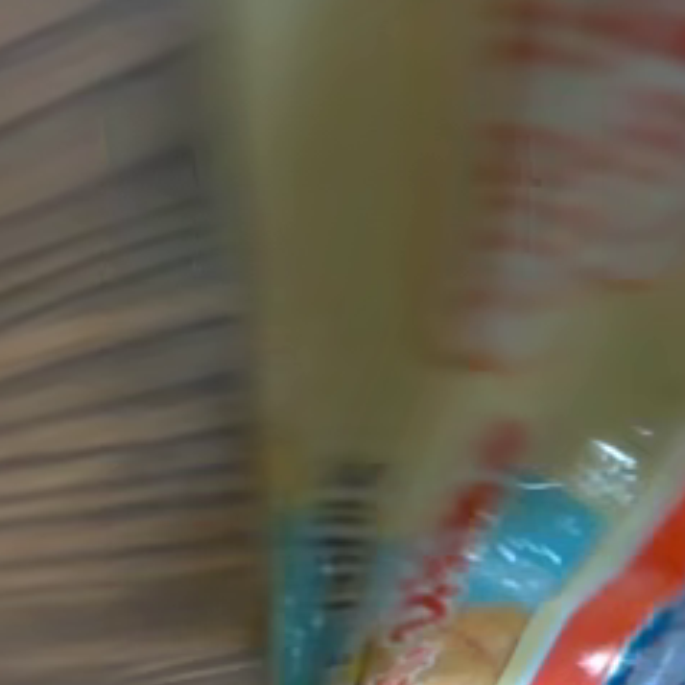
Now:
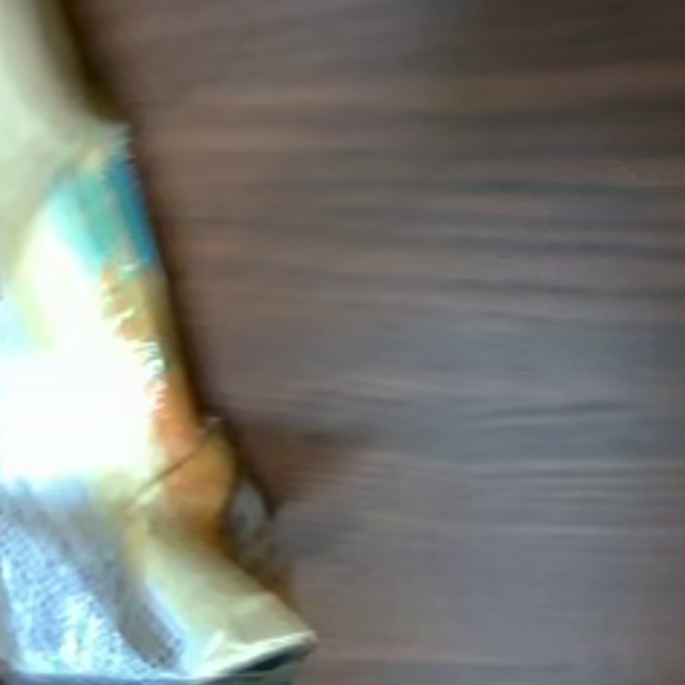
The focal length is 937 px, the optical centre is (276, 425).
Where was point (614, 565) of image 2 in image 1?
out of view
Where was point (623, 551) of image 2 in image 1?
out of view
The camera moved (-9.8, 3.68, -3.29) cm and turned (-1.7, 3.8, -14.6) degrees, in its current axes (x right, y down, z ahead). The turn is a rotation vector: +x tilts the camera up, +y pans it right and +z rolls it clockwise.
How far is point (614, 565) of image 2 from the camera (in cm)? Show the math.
Same point in image 1: out of view, so can't triangulate
Depth by eye ≈ 23.0 cm
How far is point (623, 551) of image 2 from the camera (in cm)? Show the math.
Same point in image 1: out of view, so can't triangulate
Depth by eye ≈ 22.6 cm
